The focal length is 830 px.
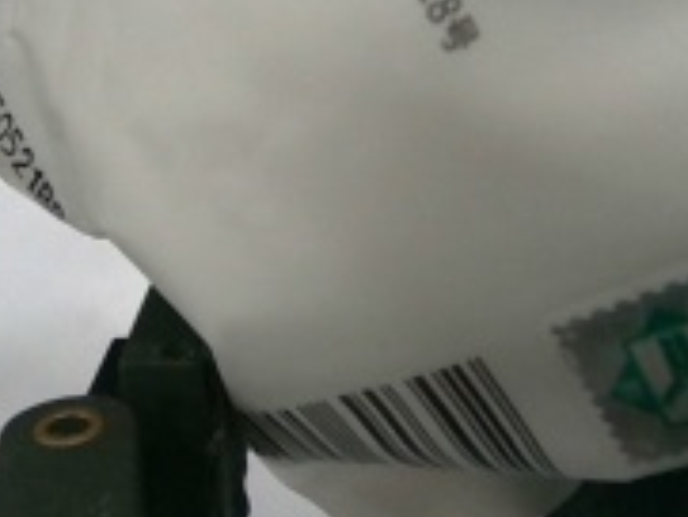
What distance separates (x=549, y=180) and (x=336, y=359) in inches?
0.99

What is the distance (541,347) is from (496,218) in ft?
0.04

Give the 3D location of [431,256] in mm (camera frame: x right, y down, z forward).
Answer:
(7, 0, 65)

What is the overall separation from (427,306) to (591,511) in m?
0.03

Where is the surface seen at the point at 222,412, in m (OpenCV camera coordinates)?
(-0.012, 0.015, 0.080)

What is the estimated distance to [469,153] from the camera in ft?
0.20

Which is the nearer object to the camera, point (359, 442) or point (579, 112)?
point (579, 112)

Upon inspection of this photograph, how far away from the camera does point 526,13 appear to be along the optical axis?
56 mm

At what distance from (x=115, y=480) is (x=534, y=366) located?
3.4 centimetres

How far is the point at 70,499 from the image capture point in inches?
2.45

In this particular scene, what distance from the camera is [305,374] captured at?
0.07m

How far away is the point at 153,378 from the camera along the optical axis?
0.08 meters

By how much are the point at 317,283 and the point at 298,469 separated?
0.083 ft

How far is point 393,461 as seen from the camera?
7.8cm

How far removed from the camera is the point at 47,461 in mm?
66

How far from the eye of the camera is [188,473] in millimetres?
78

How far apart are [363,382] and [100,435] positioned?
23mm

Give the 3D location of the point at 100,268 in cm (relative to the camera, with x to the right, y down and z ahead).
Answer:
(-8.7, 0.3, 29.0)

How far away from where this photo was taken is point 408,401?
0.235 ft

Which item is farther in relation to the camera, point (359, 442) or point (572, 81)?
point (359, 442)
